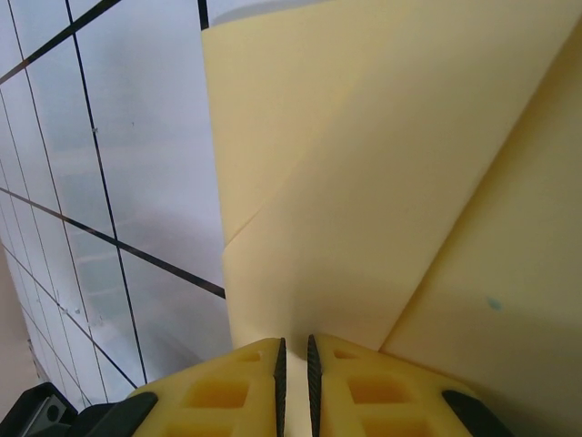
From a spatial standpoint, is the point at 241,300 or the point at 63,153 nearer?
the point at 241,300

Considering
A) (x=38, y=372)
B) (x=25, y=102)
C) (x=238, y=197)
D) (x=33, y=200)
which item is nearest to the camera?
(x=238, y=197)

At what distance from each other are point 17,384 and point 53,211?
0.568 m

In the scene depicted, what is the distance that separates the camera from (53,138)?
0.219 meters

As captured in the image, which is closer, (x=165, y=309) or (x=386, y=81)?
(x=386, y=81)

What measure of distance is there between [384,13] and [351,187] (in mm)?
32

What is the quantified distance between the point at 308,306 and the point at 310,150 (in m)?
0.039

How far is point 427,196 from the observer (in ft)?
0.208

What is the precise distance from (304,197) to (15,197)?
40.2cm

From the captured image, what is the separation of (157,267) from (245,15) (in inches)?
4.27

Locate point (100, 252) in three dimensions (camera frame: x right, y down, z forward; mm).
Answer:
(-111, 18, 208)

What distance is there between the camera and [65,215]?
0.800 feet

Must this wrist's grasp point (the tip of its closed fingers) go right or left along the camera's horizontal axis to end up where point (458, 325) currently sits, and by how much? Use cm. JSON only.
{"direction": "right", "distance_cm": 2.9}

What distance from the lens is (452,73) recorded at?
56mm

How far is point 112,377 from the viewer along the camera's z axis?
0.263m

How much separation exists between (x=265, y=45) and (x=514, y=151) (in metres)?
0.056

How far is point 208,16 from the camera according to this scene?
9.2cm

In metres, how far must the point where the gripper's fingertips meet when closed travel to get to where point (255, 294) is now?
0.023

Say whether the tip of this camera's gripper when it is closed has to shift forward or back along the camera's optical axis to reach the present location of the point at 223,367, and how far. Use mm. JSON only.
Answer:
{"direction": "back", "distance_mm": 21}

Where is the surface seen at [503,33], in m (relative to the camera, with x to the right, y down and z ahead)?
(0.030, -0.027, 0.050)

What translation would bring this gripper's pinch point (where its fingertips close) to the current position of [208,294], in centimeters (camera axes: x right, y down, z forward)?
(-3.1, -0.9, 3.6)

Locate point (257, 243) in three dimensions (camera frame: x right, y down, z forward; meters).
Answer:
(-0.009, 0.006, 0.100)

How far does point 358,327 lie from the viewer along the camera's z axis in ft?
0.267

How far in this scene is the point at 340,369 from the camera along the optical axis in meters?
0.070

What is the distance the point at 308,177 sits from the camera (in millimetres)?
81

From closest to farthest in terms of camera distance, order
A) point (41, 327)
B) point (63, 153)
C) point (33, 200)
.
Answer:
1. point (63, 153)
2. point (33, 200)
3. point (41, 327)

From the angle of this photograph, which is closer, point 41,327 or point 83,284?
point 83,284
